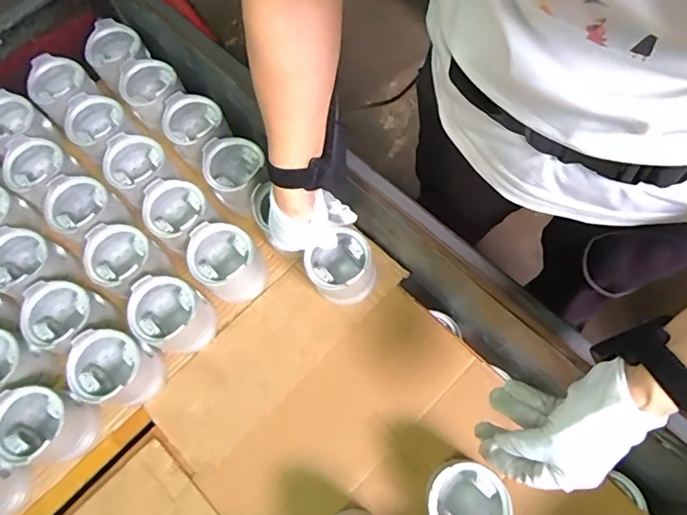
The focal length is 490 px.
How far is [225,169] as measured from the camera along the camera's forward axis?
0.735m

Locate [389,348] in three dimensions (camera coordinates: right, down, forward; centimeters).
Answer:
(6.2, 12.2, 65.7)

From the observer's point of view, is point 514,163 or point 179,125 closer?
point 514,163

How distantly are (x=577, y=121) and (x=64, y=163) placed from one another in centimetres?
68.2

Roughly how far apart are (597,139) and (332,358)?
449 millimetres

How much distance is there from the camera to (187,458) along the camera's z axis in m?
0.630

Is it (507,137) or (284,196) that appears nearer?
(507,137)

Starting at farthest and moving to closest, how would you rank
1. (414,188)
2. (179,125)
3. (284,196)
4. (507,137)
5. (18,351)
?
(414,188) → (179,125) → (18,351) → (284,196) → (507,137)

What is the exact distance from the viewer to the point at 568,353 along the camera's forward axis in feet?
1.544

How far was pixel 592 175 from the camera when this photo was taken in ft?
1.121

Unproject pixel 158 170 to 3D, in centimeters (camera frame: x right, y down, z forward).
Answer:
(-25.1, -11.9, 69.3)

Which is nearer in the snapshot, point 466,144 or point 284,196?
point 466,144

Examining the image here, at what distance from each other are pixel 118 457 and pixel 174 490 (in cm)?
8.7

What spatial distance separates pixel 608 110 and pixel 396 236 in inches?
14.37

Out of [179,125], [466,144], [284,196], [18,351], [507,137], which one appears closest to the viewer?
[507,137]

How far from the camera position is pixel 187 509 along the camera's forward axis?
0.610 metres

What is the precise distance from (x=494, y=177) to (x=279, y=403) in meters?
0.401

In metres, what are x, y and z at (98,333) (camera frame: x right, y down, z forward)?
(-0.293, 0.092, 0.613)

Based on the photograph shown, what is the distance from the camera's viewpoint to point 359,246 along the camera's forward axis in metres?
0.623

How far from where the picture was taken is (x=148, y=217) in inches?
26.74

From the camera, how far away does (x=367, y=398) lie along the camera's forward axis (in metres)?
0.638

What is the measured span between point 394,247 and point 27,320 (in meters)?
0.466

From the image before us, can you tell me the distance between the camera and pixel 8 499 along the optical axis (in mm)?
610
